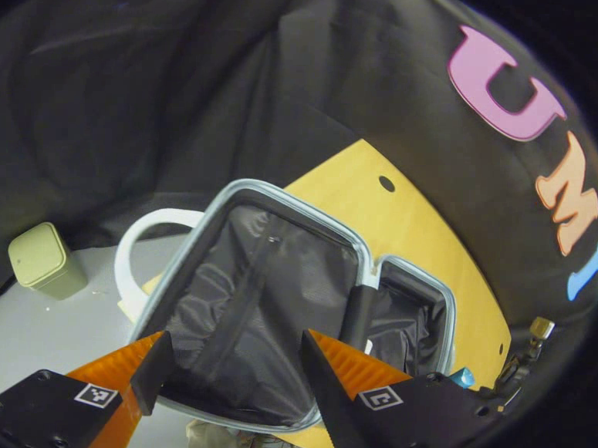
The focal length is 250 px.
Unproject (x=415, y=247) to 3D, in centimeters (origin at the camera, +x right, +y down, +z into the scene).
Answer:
(27.6, 5.7, 53.2)

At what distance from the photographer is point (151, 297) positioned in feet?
0.61

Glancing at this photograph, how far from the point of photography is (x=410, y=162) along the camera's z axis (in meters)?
0.67

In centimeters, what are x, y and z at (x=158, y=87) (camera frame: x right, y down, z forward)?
(-30.1, -37.8, 42.9)

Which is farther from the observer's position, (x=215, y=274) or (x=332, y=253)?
(x=332, y=253)

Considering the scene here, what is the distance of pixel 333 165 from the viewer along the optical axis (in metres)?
0.56

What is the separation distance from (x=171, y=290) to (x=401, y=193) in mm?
614

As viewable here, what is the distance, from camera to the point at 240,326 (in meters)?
0.23

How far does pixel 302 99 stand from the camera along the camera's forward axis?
27.62 inches

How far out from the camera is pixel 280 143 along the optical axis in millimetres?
862

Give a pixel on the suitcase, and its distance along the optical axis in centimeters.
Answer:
[248, 309], 24.6 centimeters

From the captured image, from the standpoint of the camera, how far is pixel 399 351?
350mm

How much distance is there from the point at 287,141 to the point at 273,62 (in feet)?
1.09

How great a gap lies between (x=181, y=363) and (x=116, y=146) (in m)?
0.60

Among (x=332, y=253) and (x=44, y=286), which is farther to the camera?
(x=44, y=286)

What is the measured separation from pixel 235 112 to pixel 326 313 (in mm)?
733

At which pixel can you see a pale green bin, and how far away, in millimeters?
[44, 260], 413 millimeters

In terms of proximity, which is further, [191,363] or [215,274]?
[215,274]

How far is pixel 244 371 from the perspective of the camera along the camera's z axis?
0.20 metres
